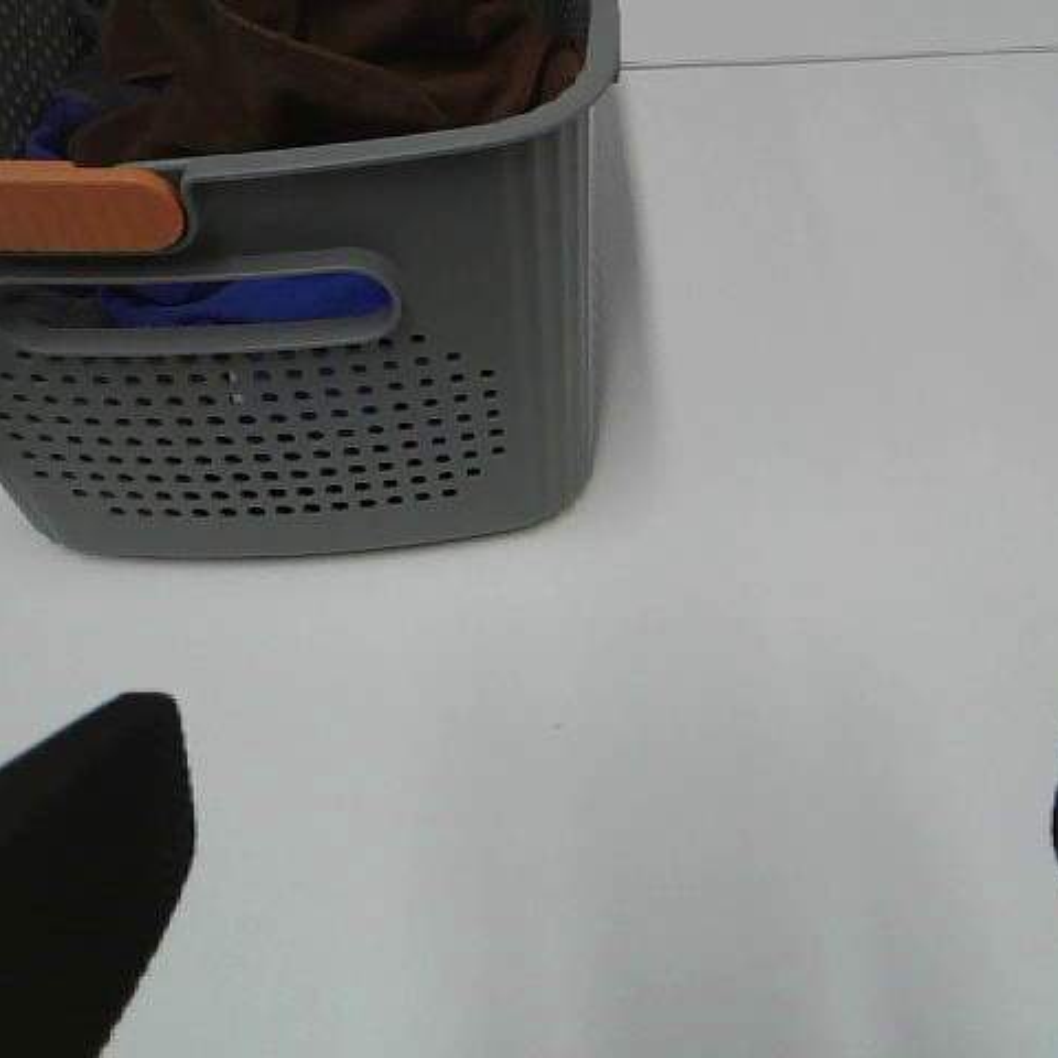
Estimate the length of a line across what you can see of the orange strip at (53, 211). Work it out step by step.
Real span ≈ 2.4 cm
Endpoints: (53, 251), (55, 161)
Span in pixels = √((55 - 53)² + (251 - 161)²) = 90 px
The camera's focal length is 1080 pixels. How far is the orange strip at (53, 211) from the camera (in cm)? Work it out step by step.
Distance = focal length · real span / span in pixels = 1080 · 2.4 / 90 = 28.8 cm
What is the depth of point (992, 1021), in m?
0.326
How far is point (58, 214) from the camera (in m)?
0.287
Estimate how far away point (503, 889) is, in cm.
35.4
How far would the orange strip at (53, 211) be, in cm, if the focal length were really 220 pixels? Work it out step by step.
Distance = focal length · real span / span in pixels = 220 · 2.4 / 90 = 5.9 cm
